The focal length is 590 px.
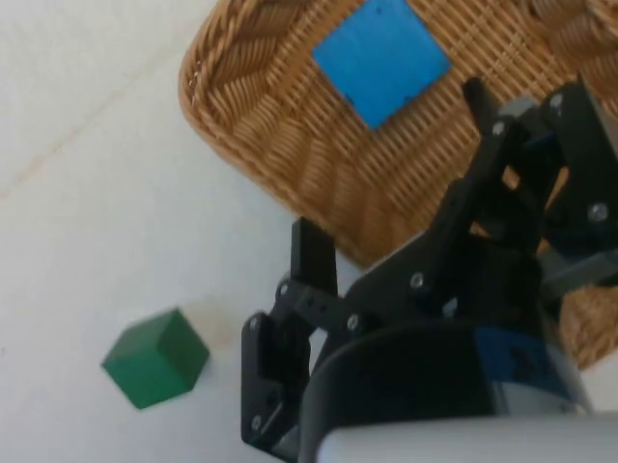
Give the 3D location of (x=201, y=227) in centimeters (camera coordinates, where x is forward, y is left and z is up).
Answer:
(41.9, 7.8, 1.1)

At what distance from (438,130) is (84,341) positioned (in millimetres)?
327

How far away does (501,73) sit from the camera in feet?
1.107

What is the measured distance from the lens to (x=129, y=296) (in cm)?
45.5

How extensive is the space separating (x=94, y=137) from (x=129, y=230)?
70mm

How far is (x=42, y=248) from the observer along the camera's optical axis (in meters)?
0.443

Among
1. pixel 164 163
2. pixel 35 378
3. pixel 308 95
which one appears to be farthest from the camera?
pixel 35 378

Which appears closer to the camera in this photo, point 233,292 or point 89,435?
point 233,292

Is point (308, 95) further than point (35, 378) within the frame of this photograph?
No

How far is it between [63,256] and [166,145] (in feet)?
0.420

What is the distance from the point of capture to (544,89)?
13.34 inches

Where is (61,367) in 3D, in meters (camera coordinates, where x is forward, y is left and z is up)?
(0.498, 0.210, -0.106)

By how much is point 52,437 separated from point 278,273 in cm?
28.5

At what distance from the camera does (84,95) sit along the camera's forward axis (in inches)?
15.11

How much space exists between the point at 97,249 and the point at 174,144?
4.26 inches

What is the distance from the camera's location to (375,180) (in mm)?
374

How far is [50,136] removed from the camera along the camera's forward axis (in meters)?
0.400

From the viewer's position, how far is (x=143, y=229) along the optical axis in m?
0.426

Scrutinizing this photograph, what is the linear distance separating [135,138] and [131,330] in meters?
0.153

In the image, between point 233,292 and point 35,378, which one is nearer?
point 233,292

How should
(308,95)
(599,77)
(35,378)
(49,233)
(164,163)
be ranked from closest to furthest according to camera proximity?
1. (599,77)
2. (308,95)
3. (164,163)
4. (49,233)
5. (35,378)

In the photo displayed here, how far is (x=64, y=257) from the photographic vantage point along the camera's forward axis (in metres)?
0.445

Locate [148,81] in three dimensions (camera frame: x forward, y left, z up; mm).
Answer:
(374, 103, 102)
